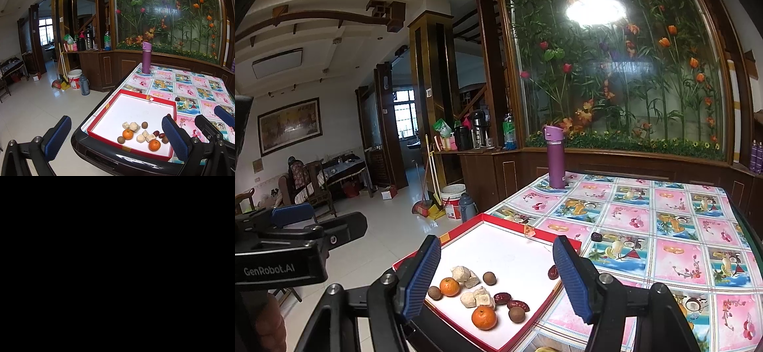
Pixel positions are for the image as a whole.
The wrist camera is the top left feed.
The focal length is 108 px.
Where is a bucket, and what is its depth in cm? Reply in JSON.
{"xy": [74, 79], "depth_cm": 190.0}
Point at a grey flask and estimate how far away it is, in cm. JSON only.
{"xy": [84, 85], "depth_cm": 177.1}
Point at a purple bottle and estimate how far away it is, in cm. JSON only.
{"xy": [146, 57], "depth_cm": 69.0}
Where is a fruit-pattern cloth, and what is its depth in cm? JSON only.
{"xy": [195, 86], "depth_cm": 55.8}
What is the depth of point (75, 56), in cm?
212.7
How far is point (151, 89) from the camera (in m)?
0.557
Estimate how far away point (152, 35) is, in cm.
132.6
